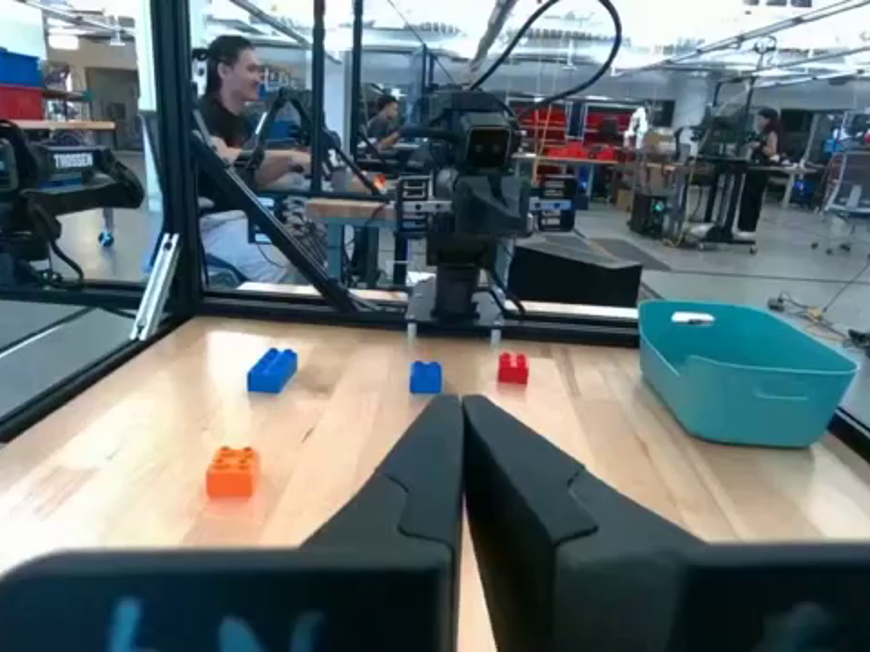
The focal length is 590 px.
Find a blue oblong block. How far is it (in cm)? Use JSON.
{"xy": [272, 372], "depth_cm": 58.4}
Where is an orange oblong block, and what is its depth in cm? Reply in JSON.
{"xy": [231, 473], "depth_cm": 41.3}
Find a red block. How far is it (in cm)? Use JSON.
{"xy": [513, 363], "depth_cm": 63.7}
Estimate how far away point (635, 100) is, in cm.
453.2
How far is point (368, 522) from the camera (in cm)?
6.1
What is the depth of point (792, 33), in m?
4.155
